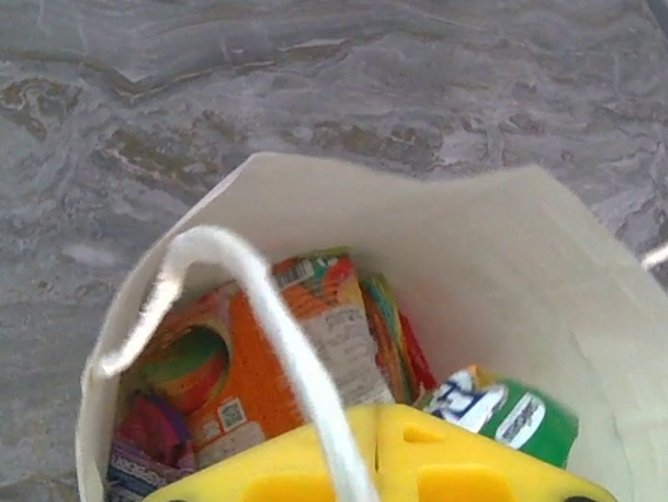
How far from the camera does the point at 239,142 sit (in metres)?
0.464

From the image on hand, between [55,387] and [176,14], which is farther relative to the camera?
[176,14]

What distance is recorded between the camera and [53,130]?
0.423 meters

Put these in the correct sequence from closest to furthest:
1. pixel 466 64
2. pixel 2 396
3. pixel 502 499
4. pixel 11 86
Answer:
pixel 502 499 → pixel 2 396 → pixel 11 86 → pixel 466 64

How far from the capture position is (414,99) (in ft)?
1.736

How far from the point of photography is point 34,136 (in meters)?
0.417

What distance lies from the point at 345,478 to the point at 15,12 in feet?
1.596

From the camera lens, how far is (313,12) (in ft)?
1.720

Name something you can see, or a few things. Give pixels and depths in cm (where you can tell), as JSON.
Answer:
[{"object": "green-and-white packet", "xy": [516, 415]}, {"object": "orange packet", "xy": [236, 351]}, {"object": "bag", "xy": [599, 351], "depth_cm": 26.0}]

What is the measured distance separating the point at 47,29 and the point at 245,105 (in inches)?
6.12

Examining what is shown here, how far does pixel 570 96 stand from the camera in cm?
59.3

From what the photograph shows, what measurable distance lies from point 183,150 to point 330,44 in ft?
0.557

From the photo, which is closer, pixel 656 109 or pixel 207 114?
pixel 207 114

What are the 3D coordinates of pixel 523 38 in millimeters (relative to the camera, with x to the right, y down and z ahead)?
(199, -222, 598)

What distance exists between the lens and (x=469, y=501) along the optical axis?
7.3 cm

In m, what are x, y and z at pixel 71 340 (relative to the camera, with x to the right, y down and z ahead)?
(-0.166, 0.057, 0.387)

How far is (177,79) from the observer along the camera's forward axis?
464 mm

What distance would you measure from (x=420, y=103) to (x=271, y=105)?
140mm
